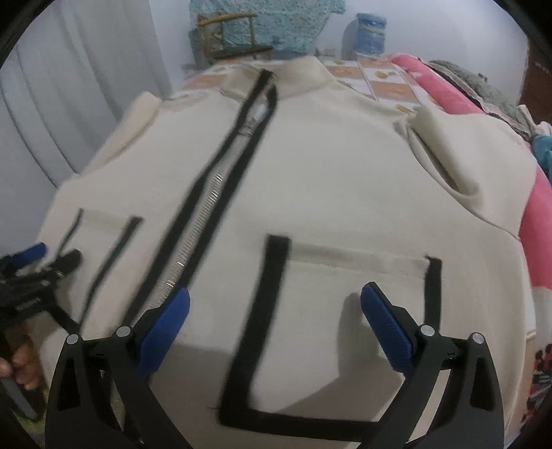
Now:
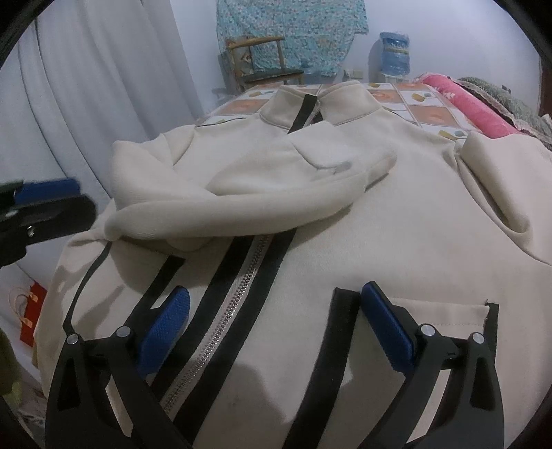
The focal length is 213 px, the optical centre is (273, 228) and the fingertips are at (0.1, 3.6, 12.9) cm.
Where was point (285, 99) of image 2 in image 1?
[243, 74]
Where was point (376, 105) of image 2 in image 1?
[330, 79]
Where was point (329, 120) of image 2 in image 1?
[282, 92]
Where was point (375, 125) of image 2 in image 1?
[328, 97]
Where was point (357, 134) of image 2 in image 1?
[309, 105]
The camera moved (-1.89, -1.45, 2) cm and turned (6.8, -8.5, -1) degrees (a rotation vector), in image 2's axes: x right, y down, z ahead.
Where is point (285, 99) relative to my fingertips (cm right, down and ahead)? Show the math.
Same point in image 1: (243, 74)
Lens distortion: too large to triangulate
Depth by eye ≈ 25.6 cm
Right of the camera ≈ 1.7 cm
Down from the camera ≈ -17.8 cm
From the fingertips = (right, down, depth) - fingertips = (1.7, -17.8, 25.6) - (0.1, 3.6, 12.9) = (1.6, -21.4, 12.7) cm
If I closed now, would that point be between the fingertips? no
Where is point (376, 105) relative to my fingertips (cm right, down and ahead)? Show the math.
Same point in image 1: (330, 79)
Lens distortion: too large to triangulate
Depth by eye ≈ 23.3 cm
Right of the camera ≈ 14.2 cm
Down from the camera ≈ -16.9 cm
From the fingertips = (right, down, depth) - fingertips = (14.2, -16.9, 23.3) - (0.1, 3.6, 12.9) = (14.1, -20.5, 10.4) cm
If I closed now, would that point be between the fingertips? no
